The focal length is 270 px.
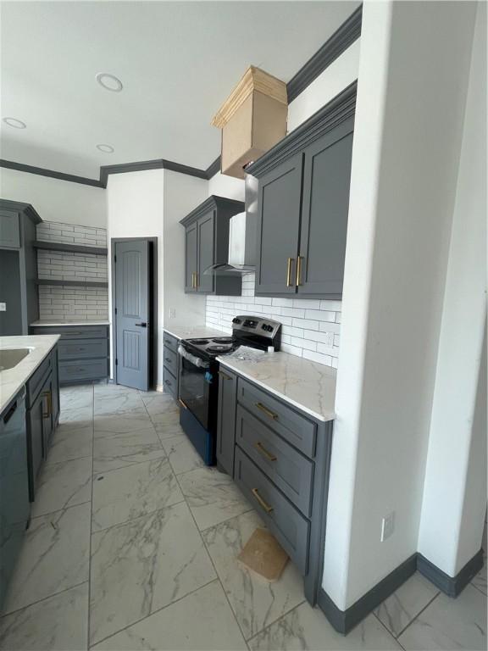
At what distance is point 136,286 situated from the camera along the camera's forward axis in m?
3.63

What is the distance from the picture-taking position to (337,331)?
1.86 metres

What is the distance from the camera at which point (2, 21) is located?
177cm

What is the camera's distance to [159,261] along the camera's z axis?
363cm

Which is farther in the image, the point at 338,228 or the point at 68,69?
the point at 68,69

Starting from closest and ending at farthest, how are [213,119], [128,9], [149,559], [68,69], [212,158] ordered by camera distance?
[149,559]
[128,9]
[68,69]
[213,119]
[212,158]

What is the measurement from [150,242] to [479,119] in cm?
331

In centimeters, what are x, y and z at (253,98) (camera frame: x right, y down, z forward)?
(8, -175, 209)

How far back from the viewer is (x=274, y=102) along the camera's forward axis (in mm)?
2178

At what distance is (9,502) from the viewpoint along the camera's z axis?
1204 millimetres

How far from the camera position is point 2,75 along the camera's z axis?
225cm

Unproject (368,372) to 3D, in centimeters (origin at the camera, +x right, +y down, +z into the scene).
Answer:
(48, 18, 103)

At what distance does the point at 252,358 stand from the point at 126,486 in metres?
1.28

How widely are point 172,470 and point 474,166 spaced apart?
2.55m

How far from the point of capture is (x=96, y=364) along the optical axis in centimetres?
387

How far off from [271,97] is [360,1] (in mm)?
749

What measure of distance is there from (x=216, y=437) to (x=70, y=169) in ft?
13.6

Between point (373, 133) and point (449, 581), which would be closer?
point (373, 133)

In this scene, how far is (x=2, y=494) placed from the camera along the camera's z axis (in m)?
1.11

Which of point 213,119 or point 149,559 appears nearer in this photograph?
point 149,559

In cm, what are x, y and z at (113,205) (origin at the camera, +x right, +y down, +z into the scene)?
(-184, -169, 383)

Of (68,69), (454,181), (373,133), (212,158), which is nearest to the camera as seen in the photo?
(373,133)

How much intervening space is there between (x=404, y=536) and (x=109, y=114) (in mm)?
4024
